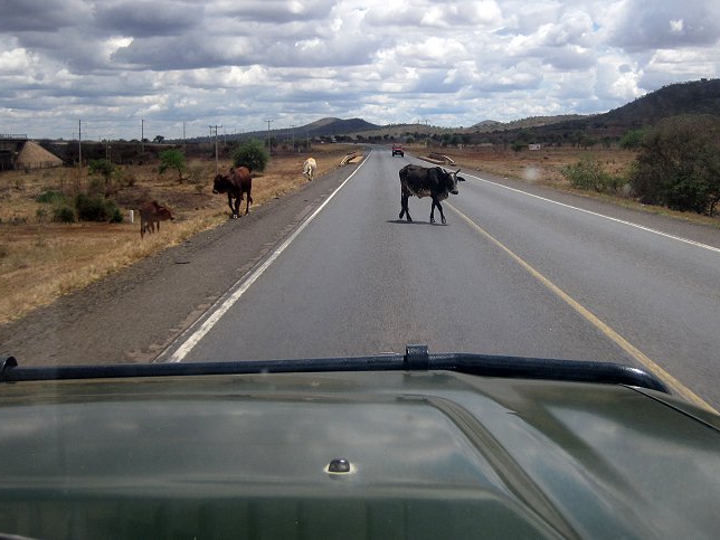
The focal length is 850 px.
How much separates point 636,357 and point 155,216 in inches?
851

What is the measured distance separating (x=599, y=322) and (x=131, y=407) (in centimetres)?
763

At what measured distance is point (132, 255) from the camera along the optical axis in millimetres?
17271

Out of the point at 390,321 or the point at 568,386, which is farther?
the point at 390,321

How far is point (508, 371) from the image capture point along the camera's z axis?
15.3 ft

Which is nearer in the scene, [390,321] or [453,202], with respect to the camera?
[390,321]

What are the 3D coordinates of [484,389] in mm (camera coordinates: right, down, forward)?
(601, 576, 4085)

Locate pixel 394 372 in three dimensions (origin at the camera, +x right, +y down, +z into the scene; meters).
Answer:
(0.18, 0.54, 4.47)

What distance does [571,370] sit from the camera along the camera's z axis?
15.0 feet

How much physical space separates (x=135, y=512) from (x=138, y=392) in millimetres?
1611

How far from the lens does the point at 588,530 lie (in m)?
2.28

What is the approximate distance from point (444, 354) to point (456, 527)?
8.65ft

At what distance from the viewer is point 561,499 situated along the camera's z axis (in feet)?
8.13

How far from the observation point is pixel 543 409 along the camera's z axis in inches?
146

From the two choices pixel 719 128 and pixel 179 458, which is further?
pixel 719 128

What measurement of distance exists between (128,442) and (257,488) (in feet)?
2.30

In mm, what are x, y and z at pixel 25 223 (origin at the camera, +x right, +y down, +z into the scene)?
(-15257, -2141, 39509)

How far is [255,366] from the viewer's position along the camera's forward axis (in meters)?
4.55

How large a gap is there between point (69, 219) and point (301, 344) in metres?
34.8

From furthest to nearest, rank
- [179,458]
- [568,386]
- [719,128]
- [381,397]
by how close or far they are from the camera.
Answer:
[719,128] → [568,386] → [381,397] → [179,458]

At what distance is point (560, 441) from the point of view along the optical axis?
316 centimetres

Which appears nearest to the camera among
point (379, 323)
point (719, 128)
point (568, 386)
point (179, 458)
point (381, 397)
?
point (179, 458)

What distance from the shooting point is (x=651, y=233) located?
21226 millimetres
